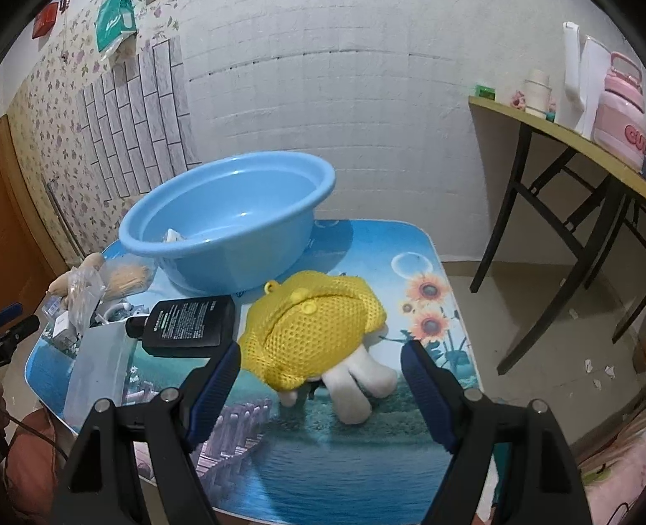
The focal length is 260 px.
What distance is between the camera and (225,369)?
0.090 metres

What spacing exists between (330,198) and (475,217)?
549 millimetres

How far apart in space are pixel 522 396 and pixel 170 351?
3.192ft

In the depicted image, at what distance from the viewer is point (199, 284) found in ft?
0.750

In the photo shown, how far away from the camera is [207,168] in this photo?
0.346 m

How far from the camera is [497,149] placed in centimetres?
65.1

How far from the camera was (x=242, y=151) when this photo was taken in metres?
0.761

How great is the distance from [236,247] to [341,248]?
0.484 ft

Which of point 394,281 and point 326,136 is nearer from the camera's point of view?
point 394,281

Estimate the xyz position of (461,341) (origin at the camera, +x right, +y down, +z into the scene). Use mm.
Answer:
(124, 69, 197)

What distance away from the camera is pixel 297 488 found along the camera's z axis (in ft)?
0.378

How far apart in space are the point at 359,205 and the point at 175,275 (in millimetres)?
726

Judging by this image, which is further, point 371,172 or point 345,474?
point 371,172

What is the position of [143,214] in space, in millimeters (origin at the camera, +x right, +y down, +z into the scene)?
(-225, -62, 261)

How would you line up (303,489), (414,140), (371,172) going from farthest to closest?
1. (371,172)
2. (414,140)
3. (303,489)

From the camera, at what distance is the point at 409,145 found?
0.707m

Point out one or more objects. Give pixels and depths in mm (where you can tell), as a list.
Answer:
- yellow mesh toy [314,328]
- blue basin [228,226]
- black bottle [188,326]: 197 mm

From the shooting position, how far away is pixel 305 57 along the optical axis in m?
0.557
